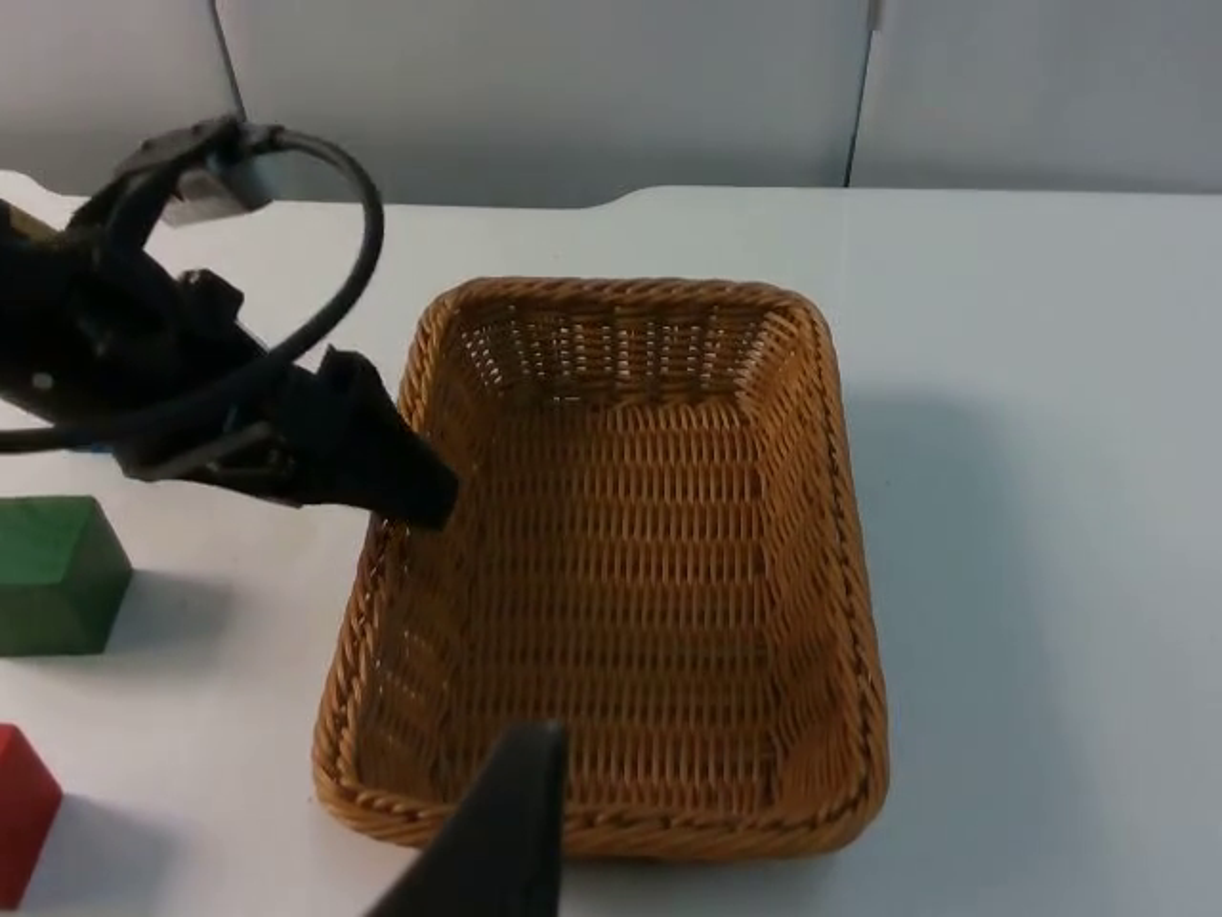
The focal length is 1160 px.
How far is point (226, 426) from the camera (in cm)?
36.6
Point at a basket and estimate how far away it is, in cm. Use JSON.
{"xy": [611, 574], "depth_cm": 53.6}
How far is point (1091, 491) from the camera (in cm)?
57.5
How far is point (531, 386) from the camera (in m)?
0.614
